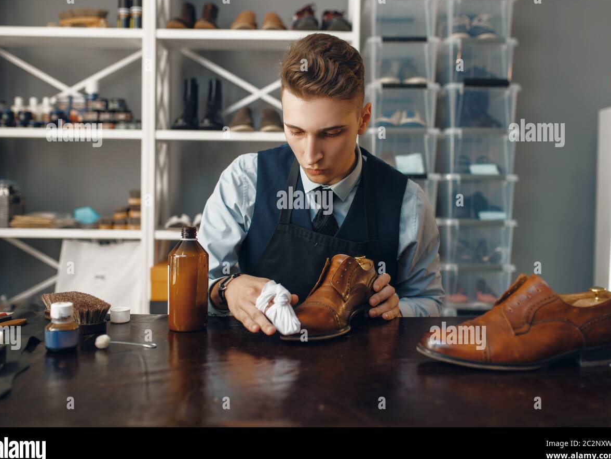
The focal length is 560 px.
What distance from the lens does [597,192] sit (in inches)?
121

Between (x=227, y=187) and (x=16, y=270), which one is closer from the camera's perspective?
(x=227, y=187)

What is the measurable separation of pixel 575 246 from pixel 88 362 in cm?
313

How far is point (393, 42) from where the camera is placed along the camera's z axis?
2.81 m

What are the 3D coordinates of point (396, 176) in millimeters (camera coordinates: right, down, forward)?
(277, -162, 1695)

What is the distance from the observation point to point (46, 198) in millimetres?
3262

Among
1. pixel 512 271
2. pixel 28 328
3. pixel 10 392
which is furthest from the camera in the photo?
pixel 512 271

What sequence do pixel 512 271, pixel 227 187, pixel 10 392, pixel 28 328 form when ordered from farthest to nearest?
pixel 512 271 → pixel 227 187 → pixel 28 328 → pixel 10 392

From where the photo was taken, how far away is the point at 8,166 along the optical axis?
3.24 meters

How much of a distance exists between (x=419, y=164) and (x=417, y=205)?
4.14 ft

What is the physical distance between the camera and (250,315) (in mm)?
1123

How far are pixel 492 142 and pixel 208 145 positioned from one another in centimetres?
158

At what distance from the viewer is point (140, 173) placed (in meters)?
3.25

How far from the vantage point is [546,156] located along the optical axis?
10.9 feet

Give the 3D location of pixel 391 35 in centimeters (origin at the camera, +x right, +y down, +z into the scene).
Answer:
(44, -100, 286)

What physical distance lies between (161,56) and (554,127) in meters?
2.31

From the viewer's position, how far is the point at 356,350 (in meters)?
1.02

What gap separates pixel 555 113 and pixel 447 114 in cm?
85

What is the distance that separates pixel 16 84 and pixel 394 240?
8.79 ft

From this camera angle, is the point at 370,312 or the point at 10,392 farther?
the point at 370,312

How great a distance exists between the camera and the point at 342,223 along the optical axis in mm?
1533

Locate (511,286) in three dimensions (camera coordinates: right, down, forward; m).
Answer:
(0.38, 0.11, 1.03)

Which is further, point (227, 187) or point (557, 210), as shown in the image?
point (557, 210)
